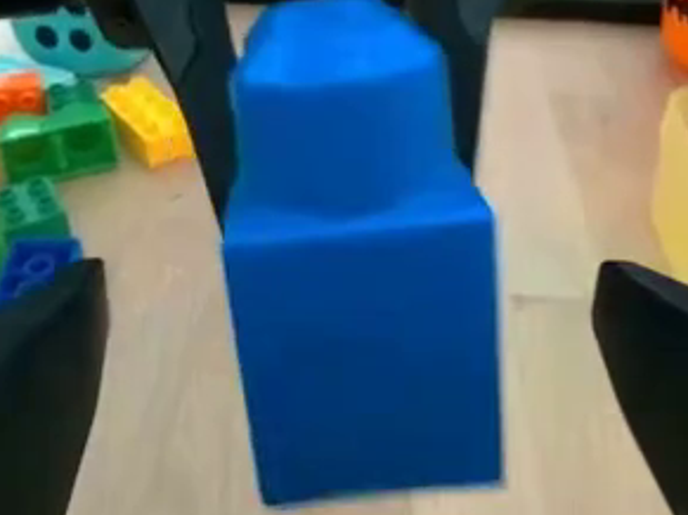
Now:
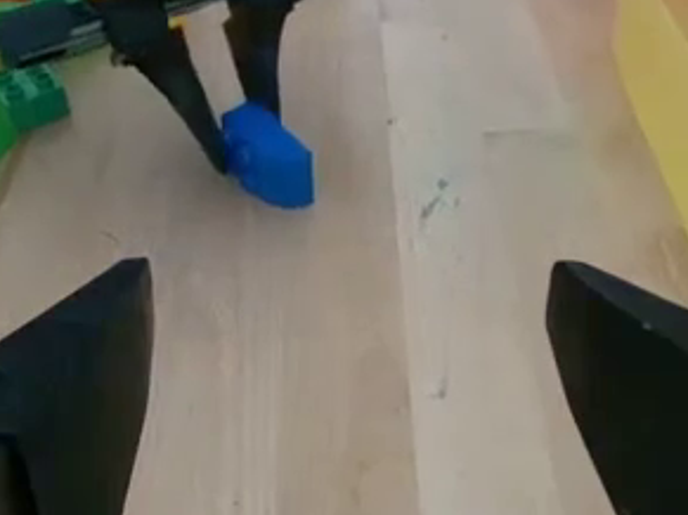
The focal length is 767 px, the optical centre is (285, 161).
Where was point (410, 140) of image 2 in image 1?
hidden
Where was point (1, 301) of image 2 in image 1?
out of view
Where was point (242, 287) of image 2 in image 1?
[232, 460]
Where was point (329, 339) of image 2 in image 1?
out of view
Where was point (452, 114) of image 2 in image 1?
hidden
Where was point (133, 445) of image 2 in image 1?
on the gripper
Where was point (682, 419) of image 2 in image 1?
on the gripper
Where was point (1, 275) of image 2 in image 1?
out of view
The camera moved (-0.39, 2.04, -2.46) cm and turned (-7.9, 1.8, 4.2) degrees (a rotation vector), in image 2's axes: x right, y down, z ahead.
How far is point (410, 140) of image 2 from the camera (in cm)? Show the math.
In image 1: hidden, so can't triangulate
Depth by eye ≈ 38.0 cm
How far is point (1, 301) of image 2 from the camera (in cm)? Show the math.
In image 1: out of view, so can't triangulate
Depth by eye ≈ 31.8 cm
